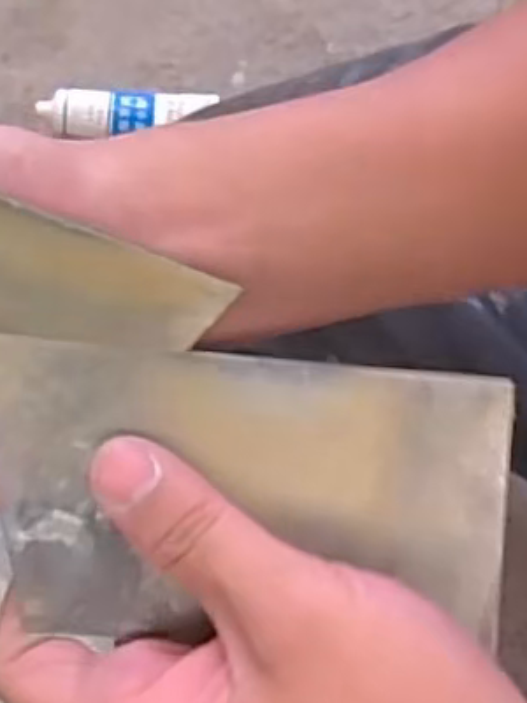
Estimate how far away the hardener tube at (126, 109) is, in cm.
86.9
